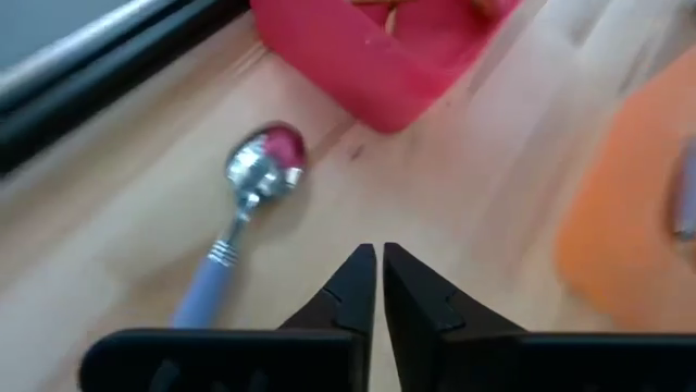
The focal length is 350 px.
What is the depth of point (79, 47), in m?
0.161
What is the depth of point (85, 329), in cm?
13.9
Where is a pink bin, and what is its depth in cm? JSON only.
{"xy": [385, 72], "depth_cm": 15.4}
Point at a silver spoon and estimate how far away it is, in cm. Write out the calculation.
Position in the image: (266, 161)
Edges: (172, 317), (289, 125)
Size in the image = sqrt((289 - 172)^2 + (317 - 125)^2) = 225 px
Real size: about 10.6 cm
Distance = focal length * real size / size in the image = 350 * 10.6 / 225 = 16.5 cm
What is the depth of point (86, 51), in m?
0.161
